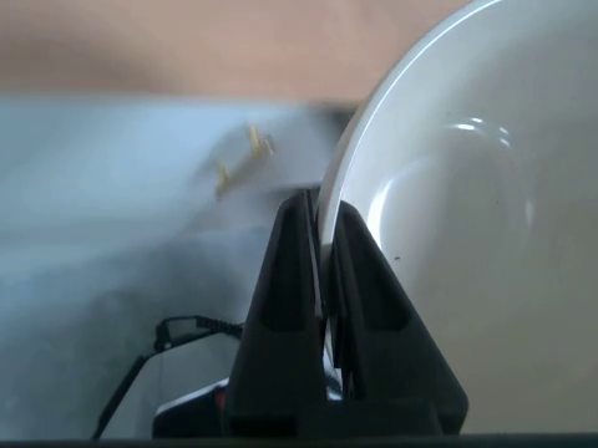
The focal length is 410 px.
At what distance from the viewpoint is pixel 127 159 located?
14.21 inches

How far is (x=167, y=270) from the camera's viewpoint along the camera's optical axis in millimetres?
994

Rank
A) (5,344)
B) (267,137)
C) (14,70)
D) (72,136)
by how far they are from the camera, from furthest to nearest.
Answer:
1. (5,344)
2. (267,137)
3. (72,136)
4. (14,70)

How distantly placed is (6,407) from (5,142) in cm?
75.2

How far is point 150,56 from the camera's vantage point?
0.230 metres

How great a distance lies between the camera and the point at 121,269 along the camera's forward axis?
93.5cm

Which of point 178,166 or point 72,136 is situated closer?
point 72,136

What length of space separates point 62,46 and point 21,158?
137 mm

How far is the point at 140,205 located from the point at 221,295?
575mm

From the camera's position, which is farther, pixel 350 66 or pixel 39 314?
pixel 39 314

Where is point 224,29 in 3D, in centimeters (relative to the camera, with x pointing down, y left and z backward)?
(-12.8, 4.9, -26.7)

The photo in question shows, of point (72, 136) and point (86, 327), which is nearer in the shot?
point (72, 136)

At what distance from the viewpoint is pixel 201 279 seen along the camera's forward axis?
103.9cm

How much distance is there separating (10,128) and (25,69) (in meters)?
0.084

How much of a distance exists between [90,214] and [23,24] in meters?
0.343

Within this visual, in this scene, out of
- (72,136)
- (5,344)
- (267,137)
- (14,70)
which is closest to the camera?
(14,70)

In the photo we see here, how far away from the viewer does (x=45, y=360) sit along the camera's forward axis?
0.818 meters

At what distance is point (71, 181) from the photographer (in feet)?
1.227

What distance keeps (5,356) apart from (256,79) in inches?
33.06

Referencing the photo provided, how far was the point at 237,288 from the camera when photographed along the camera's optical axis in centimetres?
109.2

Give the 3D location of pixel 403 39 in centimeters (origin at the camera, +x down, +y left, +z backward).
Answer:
(-17.3, -9.7, -38.5)

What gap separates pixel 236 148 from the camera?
412 millimetres

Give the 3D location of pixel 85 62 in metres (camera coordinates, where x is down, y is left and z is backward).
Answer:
(-0.084, 0.111, -0.207)
